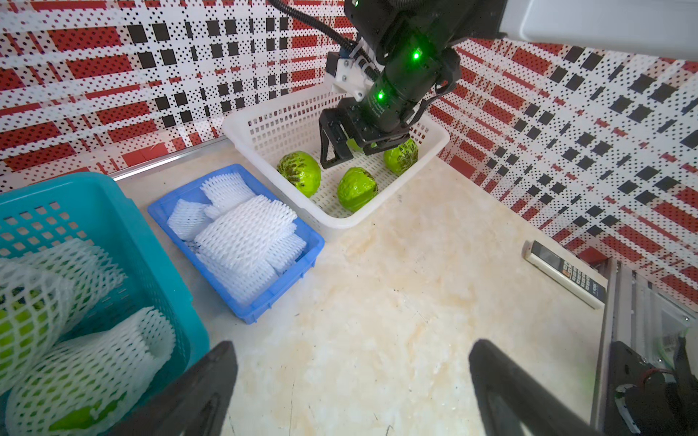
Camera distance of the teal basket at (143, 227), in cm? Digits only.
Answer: 25
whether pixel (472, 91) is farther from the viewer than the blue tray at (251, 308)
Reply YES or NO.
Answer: YES
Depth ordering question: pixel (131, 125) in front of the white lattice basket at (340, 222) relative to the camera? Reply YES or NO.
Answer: NO
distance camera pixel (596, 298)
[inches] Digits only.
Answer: 17
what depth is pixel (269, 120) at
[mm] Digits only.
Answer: 414
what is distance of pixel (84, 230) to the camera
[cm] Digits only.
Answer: 28
